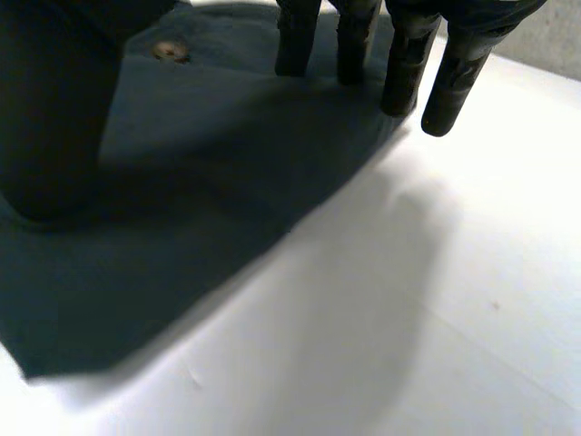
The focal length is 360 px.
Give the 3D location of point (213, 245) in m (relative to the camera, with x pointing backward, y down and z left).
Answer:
(-0.132, 0.011, 0.027)

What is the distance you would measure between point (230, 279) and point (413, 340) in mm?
68

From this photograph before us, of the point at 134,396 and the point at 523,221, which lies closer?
the point at 134,396

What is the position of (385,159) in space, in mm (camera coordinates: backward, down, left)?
(-219, -34, -60)

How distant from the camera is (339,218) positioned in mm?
169

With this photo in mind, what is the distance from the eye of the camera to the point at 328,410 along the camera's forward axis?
0.103m

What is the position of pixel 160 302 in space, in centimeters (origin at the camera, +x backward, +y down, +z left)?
(-10.7, 2.6, 3.8)

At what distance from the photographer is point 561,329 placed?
0.138 meters

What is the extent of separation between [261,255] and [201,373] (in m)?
0.050

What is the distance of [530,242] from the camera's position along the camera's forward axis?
0.179m

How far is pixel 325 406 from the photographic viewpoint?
10.3 centimetres

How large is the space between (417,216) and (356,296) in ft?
0.219

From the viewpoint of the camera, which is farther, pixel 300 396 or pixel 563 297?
pixel 563 297

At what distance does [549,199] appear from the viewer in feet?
0.703

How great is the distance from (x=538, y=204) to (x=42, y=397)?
9.73 inches

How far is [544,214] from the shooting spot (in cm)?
20.1

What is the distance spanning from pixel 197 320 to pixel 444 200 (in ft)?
0.478

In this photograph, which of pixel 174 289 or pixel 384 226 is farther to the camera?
pixel 384 226

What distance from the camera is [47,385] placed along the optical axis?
98 mm

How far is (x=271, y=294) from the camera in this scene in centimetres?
13.1

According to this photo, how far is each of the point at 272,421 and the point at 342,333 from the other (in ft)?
0.121
